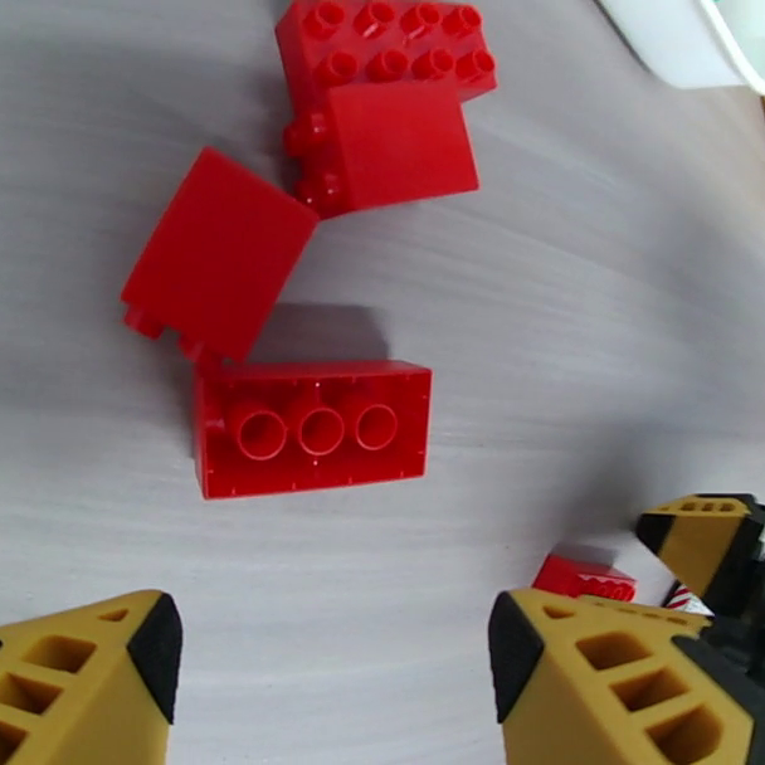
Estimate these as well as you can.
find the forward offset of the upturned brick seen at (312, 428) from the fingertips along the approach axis Only counting the approach direction, the upturned brick seen at (312, 428) is forward of the fingertip plane by 0.058 m.
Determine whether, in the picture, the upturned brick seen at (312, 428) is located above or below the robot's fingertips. The upturned brick seen at (312, 428) appears above the robot's fingertips in the picture.
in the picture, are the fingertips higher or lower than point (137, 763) The fingertips are higher in the picture.
